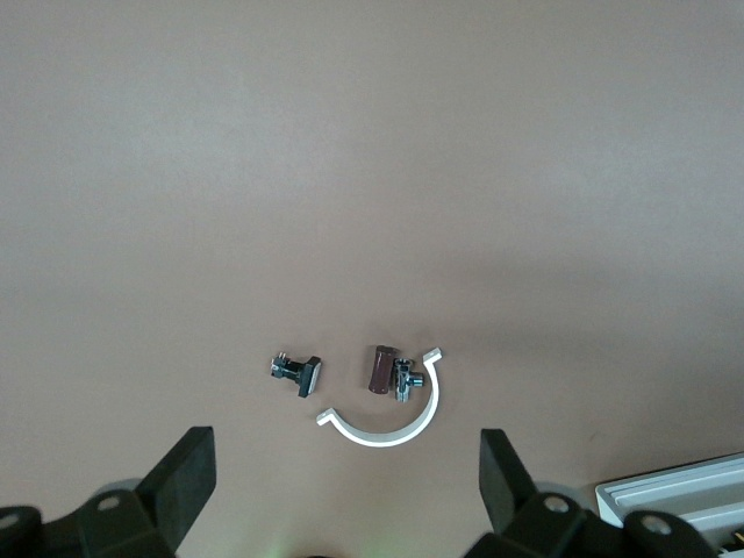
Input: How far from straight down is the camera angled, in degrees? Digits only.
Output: 11
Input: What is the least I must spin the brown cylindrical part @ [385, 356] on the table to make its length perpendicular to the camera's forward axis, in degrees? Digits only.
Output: 78
